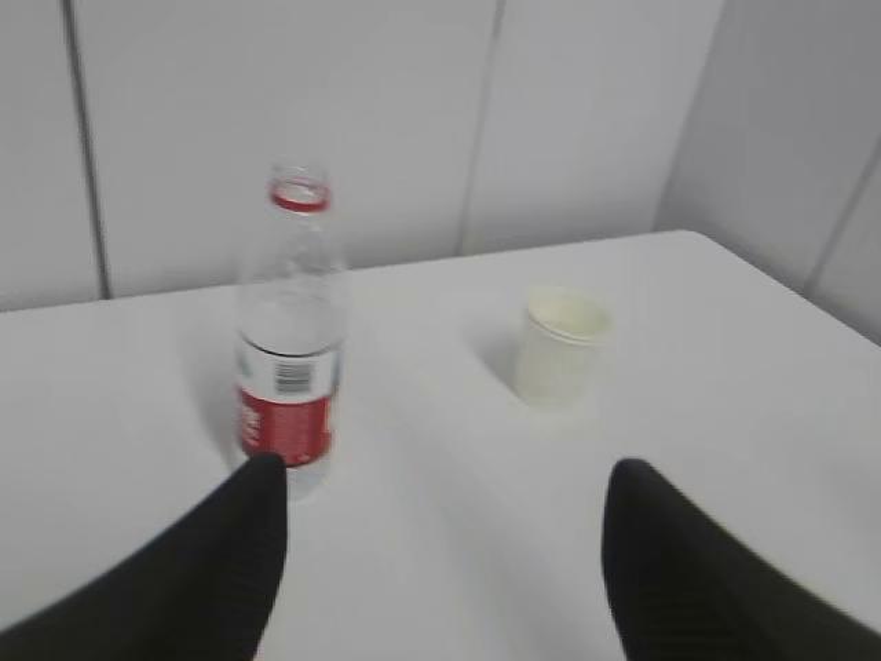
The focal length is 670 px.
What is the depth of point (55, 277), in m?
0.592
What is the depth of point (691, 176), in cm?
96.7
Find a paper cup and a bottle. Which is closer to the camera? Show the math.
Paper cup: pixel (565, 327), depth ≈ 56.9 cm
Bottle: pixel (292, 309), depth ≈ 37.3 cm
Comparison: 37.3 < 56.9
Closer to the camera: bottle
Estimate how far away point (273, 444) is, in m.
0.416
